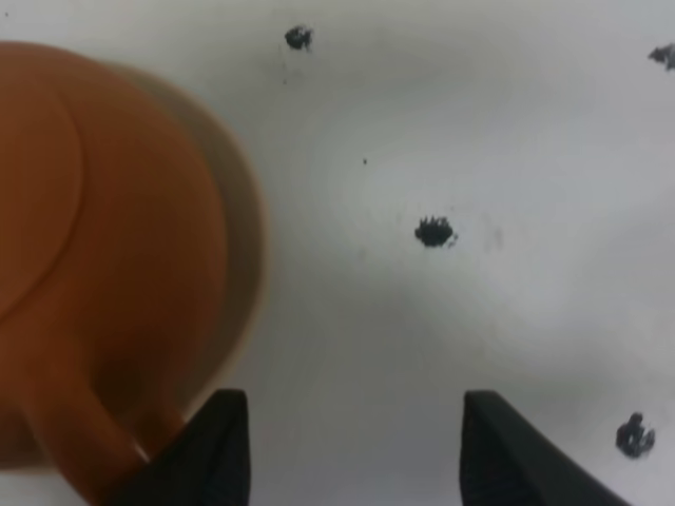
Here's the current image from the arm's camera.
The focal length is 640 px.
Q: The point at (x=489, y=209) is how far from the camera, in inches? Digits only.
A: 7.1
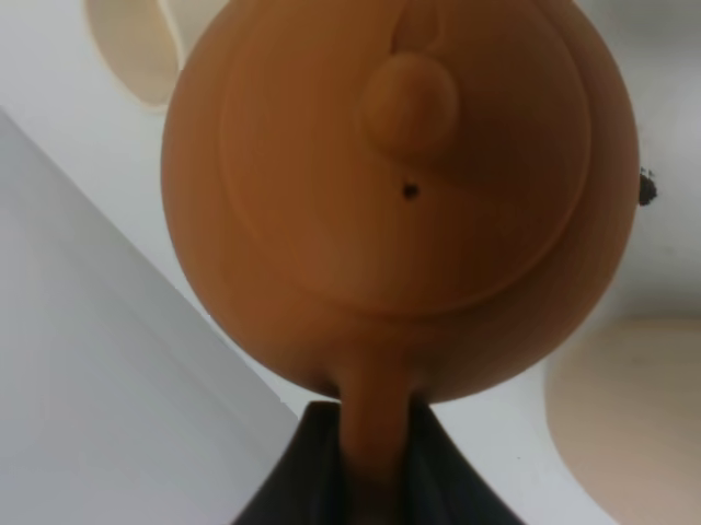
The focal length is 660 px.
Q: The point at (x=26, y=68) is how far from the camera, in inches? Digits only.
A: 15.2
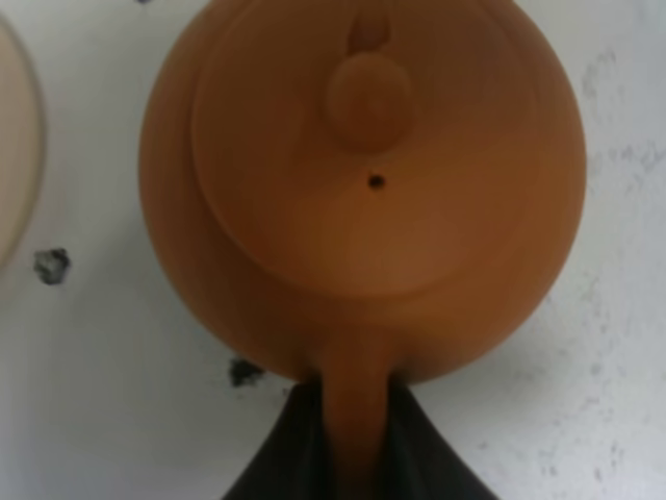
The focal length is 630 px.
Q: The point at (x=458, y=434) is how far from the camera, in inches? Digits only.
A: 6.6
